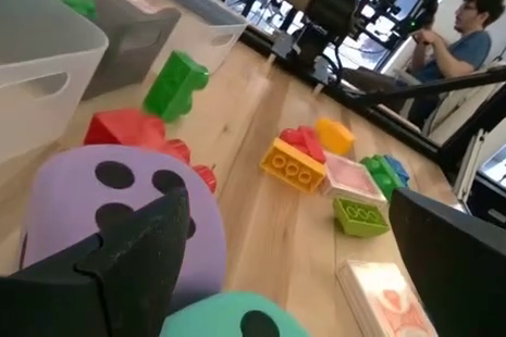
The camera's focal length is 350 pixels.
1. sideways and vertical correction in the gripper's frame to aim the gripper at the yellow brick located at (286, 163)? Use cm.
1.4 centimeters right and 9.0 centimeters down.
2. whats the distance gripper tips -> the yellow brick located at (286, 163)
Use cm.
26.2 centimeters.
